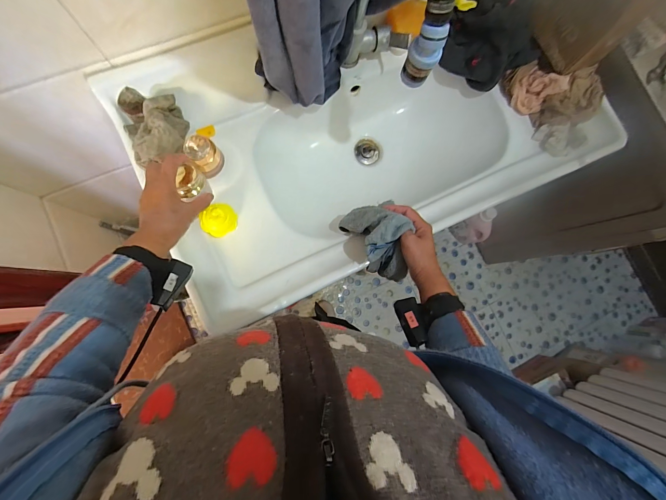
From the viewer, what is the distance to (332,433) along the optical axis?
0.546 ft

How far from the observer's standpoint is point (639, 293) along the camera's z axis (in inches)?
57.13

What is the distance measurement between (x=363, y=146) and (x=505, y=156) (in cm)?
31.8

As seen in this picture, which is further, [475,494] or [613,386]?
[613,386]

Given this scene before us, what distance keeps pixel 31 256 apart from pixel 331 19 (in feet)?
2.39

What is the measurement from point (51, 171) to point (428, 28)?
31.96 inches

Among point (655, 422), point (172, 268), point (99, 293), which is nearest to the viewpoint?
point (99, 293)

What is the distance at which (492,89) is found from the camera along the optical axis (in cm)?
67.4

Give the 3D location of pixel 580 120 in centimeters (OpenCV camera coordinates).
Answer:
(50.4, -26.3, 63.2)

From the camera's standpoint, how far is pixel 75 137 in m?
0.63

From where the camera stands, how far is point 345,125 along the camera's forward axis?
742 mm

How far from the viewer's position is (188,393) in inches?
7.57

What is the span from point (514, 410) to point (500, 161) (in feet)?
1.90

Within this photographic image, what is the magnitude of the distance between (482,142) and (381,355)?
2.058ft

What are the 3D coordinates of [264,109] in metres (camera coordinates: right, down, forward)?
(-0.135, -0.276, 0.610)

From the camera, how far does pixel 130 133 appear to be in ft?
1.78

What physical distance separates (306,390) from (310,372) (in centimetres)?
1.3

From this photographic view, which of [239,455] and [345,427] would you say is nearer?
[239,455]

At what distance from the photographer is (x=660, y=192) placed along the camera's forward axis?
2.317 ft

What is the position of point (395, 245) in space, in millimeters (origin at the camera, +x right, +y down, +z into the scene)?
(107, -7, 531)

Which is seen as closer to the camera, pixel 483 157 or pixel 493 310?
pixel 483 157

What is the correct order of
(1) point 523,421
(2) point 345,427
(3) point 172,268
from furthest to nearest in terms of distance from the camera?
1. (3) point 172,268
2. (1) point 523,421
3. (2) point 345,427

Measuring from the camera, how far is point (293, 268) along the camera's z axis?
590mm
